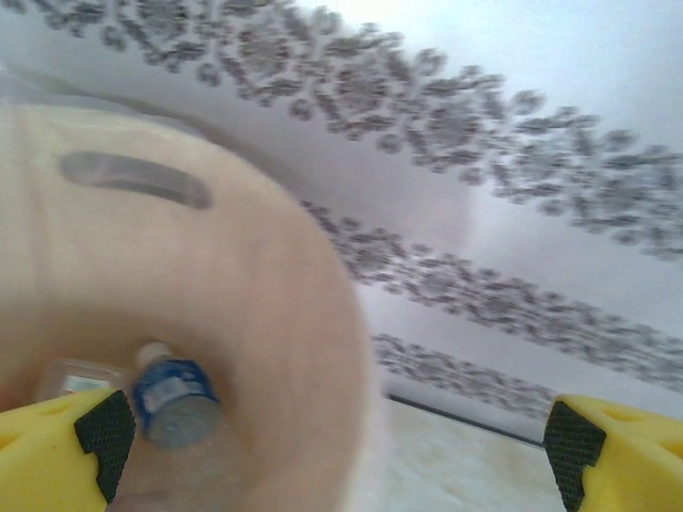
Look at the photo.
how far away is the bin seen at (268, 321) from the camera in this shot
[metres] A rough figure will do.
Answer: about 0.28 m
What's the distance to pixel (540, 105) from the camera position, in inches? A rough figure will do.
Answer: about 9 in
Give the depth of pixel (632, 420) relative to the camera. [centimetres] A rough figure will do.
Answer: about 8 cm
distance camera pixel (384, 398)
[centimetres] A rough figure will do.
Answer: about 50 cm
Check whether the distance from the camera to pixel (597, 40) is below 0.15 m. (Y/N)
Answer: N
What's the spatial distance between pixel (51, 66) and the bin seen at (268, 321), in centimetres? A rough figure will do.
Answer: about 22 cm
